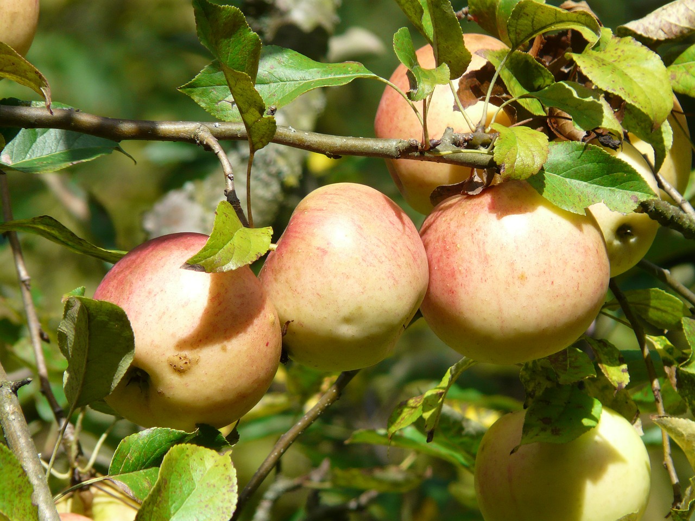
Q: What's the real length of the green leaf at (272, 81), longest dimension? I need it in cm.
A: 7.2
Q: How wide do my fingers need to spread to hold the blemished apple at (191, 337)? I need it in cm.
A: 6.7
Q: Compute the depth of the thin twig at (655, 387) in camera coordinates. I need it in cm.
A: 39.7
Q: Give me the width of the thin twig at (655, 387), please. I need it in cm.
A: 0.3
